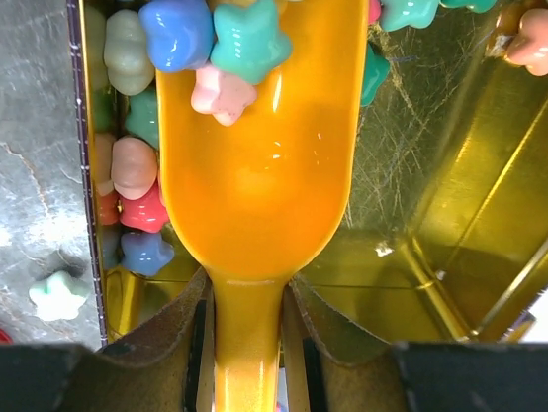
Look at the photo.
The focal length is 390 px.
> Using depth, how far is the spot at (182, 24) from the spot at (250, 315) in cm? Digits only.
9.1
> Can you see whether the spot at (411, 265) or the spot at (167, 374) is farther from the camera?
spot at (411, 265)
> Tell me the distance from the viewpoint to the spot at (250, 315). Measure in cm. Digits only.
12.4
> I'd like the distance from the camera to the spot at (319, 121). Measure in cm. Digits only.
13.6
> Depth reading at the spot at (481, 179) in cm? Digits only.
17.9
> From the spot at (279, 170), how far is the spot at (481, 179) in cm? Digits only.
10.0
> Measure how far the spot at (319, 121) and the spot at (167, 374) are from each other. Measure in cm. Digits only.
9.5
> What distance separates the spot at (182, 24) from the camera in cm? Digits only.
11.2
